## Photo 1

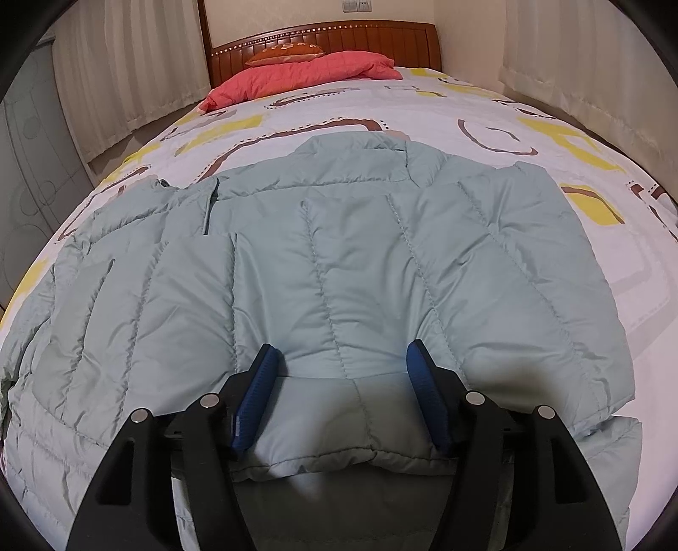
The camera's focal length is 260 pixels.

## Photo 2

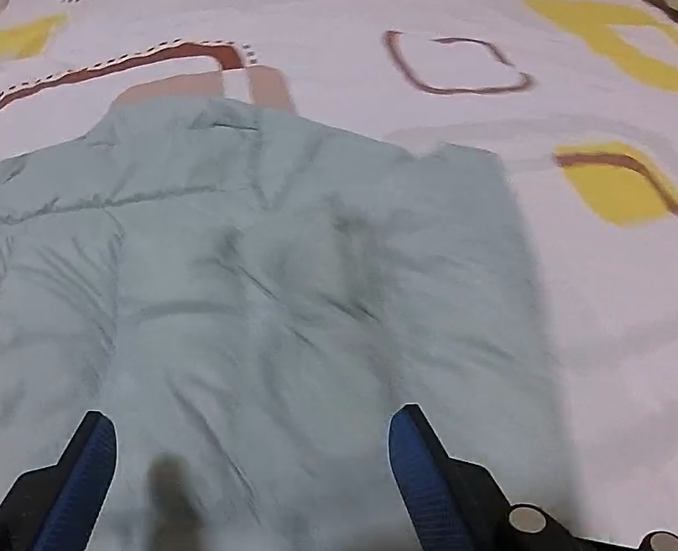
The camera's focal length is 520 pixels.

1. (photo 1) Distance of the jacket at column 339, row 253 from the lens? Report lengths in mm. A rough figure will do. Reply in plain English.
Somewhere near 135 mm.
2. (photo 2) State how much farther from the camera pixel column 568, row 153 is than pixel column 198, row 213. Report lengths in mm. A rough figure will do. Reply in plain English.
Looks like 73 mm.
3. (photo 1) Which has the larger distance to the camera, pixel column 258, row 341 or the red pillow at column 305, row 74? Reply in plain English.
The red pillow at column 305, row 74.
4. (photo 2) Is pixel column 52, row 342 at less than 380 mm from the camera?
Yes.
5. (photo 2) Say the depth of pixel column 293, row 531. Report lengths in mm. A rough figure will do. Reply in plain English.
Pixel column 293, row 531 sits about 140 mm away.
